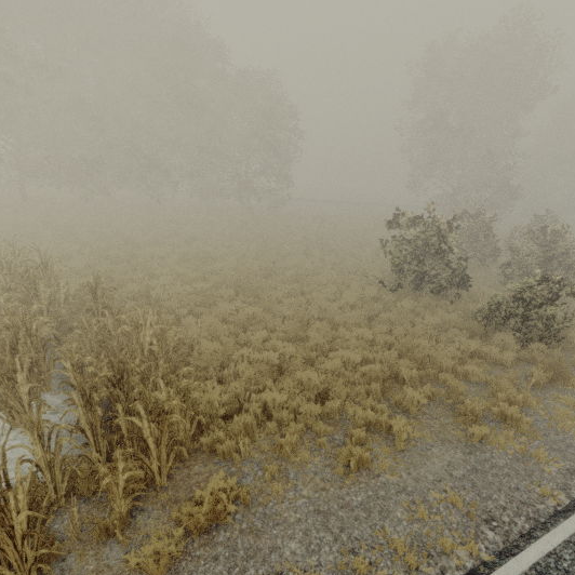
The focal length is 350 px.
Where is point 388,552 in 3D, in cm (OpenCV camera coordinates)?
(136, 355, 432)

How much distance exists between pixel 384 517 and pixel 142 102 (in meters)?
30.6

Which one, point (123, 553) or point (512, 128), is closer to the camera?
point (123, 553)

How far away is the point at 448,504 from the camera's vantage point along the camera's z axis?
5.06 m

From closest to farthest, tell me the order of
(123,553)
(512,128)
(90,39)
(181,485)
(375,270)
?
(123,553) → (181,485) → (375,270) → (90,39) → (512,128)

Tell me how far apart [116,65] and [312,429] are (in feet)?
111

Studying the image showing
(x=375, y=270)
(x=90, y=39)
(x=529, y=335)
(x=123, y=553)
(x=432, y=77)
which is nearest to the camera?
(x=123, y=553)

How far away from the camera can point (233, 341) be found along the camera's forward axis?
9.25 metres

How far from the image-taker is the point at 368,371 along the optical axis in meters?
8.25

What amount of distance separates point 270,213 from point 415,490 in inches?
1248

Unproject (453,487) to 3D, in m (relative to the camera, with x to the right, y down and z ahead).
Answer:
(2.75, 3.32, 5.35)

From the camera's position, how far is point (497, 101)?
29861 millimetres

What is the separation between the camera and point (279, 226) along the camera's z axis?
90.5ft

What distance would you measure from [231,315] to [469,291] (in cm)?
1064

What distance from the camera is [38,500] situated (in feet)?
14.7

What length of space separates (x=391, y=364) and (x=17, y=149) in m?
30.5

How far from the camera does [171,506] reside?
191 inches

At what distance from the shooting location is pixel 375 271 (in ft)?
54.1

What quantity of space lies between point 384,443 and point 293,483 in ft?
6.51

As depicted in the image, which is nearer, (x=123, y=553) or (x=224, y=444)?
(x=123, y=553)

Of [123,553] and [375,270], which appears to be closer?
[123,553]

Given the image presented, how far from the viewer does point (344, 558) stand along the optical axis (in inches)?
167
